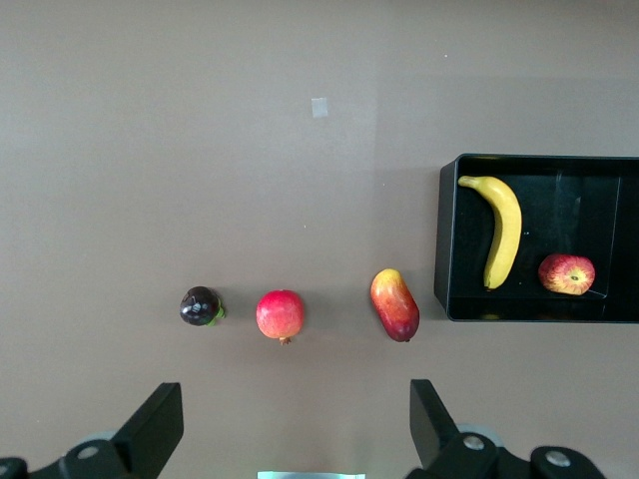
Input: camera to the pomegranate at pixel column 281, row 314 distance pls
Output: 59.7 cm
Input: Where along the depth axis is pixel column 15, row 133, counting from the camera?
Output: 61.8 cm
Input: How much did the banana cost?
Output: Can't tell from the photo
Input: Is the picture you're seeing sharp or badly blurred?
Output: Fairly sharp
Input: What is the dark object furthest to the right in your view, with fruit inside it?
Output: A black tray or box
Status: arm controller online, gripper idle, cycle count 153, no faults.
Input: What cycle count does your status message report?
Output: The status message reports a cycle count of 153.
